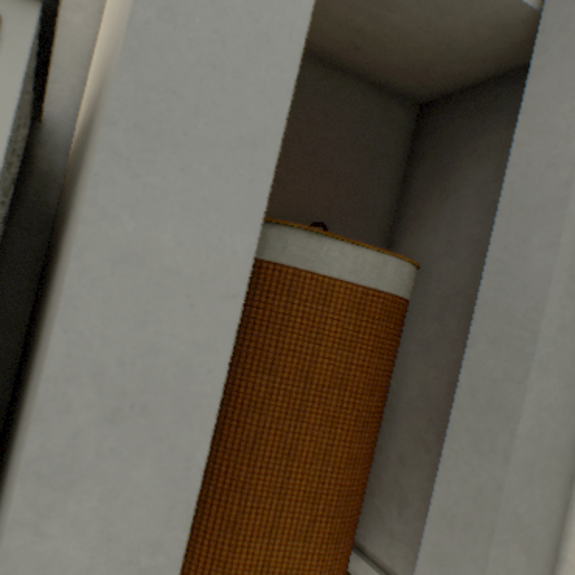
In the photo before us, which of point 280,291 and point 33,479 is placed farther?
point 280,291

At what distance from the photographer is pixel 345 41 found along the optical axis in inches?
45.9

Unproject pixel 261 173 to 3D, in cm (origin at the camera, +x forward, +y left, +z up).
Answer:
(57, 3, 13)

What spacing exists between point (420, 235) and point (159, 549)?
0.98 meters

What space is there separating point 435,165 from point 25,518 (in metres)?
1.18

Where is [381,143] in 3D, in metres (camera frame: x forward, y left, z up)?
(1.36, -0.23, 0.37)

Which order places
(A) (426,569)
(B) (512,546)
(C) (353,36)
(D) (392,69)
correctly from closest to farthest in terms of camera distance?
(B) (512,546)
(A) (426,569)
(C) (353,36)
(D) (392,69)

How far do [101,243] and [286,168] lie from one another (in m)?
0.80

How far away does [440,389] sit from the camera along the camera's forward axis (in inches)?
44.5

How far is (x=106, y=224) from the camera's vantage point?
1.60ft

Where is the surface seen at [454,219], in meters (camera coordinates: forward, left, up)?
(1.22, -0.37, 0.15)

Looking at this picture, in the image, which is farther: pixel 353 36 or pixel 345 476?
pixel 353 36

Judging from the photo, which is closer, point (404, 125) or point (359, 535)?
point (359, 535)

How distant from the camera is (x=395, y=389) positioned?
1.24 meters

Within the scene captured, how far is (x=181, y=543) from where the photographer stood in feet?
1.79

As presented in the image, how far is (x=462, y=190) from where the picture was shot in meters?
1.22

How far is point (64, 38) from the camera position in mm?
956

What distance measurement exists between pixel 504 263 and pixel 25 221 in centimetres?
88

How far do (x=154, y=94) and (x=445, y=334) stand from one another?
86 centimetres

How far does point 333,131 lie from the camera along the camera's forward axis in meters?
1.29

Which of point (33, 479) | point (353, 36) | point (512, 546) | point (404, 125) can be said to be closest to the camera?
point (33, 479)

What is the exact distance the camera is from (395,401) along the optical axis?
1.23 m

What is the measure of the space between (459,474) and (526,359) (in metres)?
0.22
